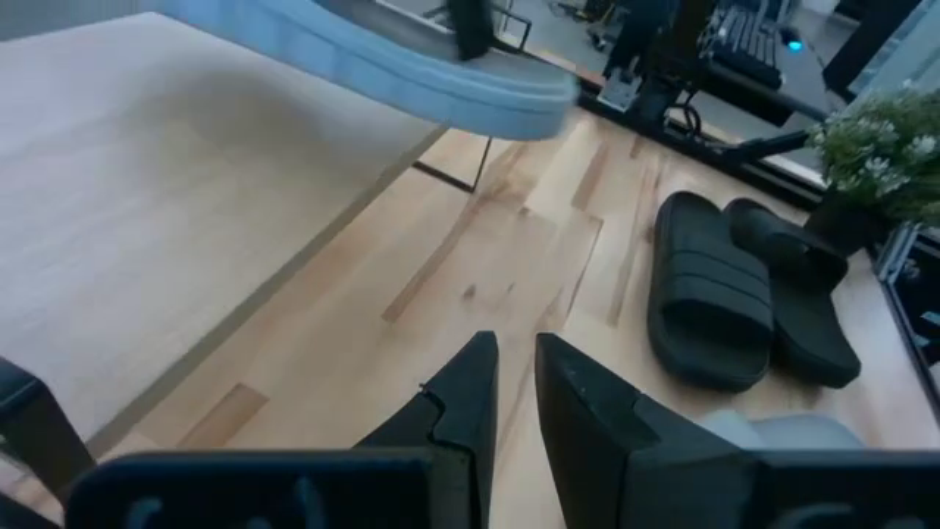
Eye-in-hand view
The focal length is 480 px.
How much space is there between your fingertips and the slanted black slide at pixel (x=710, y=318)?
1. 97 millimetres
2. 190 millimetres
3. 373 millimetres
3.
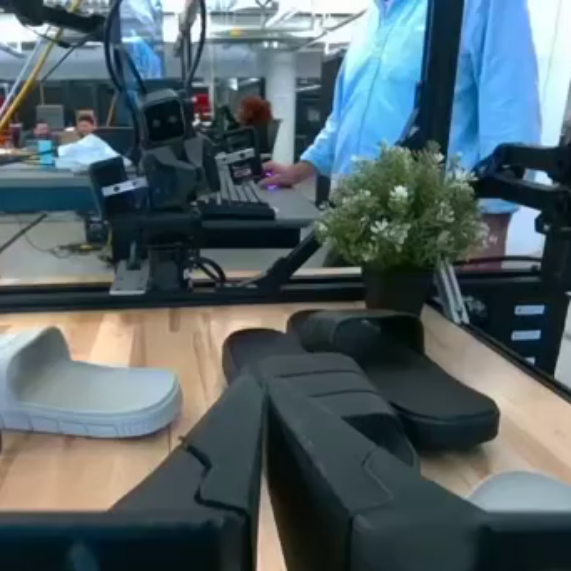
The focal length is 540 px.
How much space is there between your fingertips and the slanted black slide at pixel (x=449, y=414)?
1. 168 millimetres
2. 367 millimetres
2.
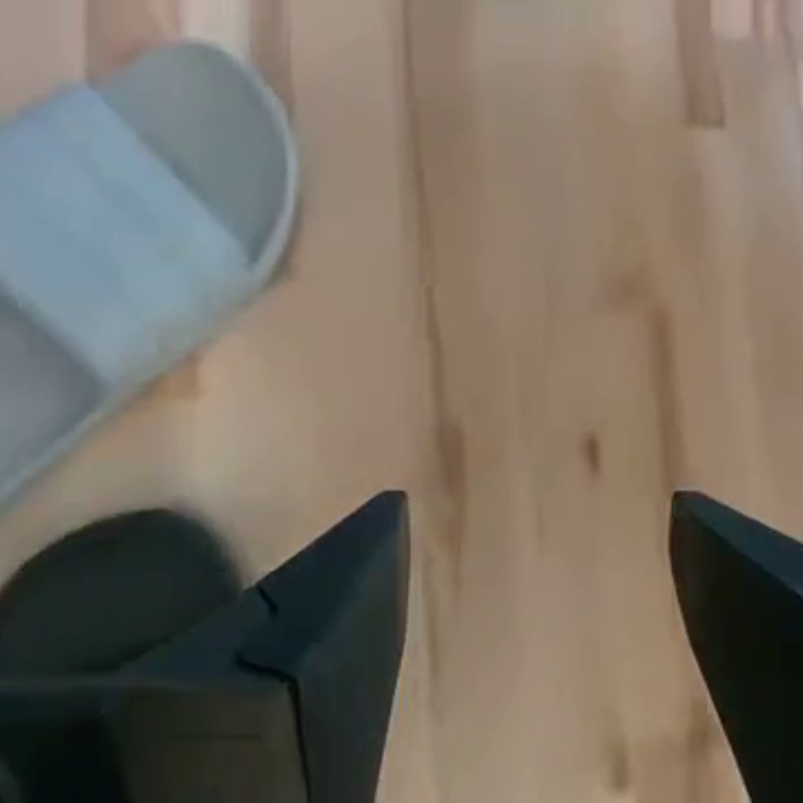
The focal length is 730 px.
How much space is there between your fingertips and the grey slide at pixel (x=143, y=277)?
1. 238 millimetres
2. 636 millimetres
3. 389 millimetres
1.
